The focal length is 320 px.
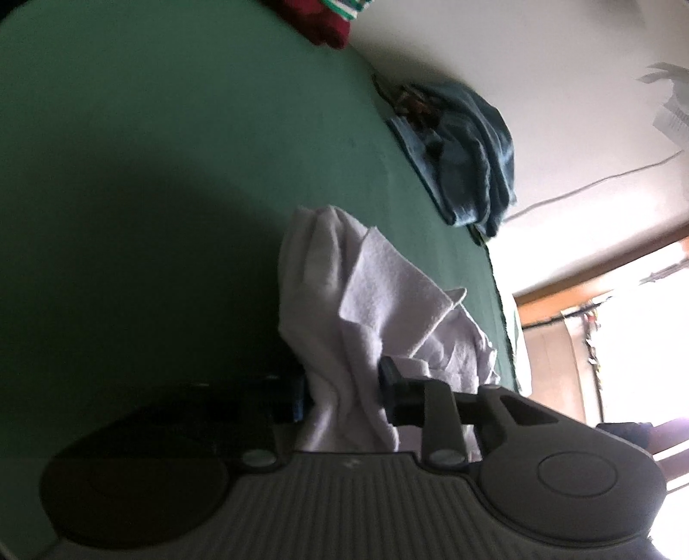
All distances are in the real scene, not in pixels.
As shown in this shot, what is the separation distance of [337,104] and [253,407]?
347 mm

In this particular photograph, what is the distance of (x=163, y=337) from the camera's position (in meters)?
0.109

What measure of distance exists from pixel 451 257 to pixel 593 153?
2.426ft

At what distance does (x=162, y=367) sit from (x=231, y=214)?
3.49 inches

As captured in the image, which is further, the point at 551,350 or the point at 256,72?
the point at 551,350

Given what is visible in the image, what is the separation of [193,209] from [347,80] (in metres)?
0.366

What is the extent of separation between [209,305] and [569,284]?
160.5 centimetres

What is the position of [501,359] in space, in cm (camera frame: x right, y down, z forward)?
(23.5, 11.5, 46.3)

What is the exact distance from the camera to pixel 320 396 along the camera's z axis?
121 mm

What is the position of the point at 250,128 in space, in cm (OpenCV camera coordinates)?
(-7.1, -11.0, 19.5)

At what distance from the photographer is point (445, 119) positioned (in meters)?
0.528

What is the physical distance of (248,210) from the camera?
0.170 m

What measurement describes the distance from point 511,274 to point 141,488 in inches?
56.48

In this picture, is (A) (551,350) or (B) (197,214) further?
(A) (551,350)

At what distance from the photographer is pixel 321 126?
0.907 ft

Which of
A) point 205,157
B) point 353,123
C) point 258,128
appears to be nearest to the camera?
point 205,157

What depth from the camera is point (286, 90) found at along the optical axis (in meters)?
0.250

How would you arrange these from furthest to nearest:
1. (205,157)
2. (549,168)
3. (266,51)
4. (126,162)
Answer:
(549,168), (266,51), (205,157), (126,162)

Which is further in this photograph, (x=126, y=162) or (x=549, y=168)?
(x=549, y=168)

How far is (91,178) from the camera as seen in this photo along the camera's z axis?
0.322ft

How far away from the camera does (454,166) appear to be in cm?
52.0

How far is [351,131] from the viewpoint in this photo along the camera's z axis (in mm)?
327

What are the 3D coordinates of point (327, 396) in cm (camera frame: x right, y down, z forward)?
(-1.0, 4.4, 12.2)
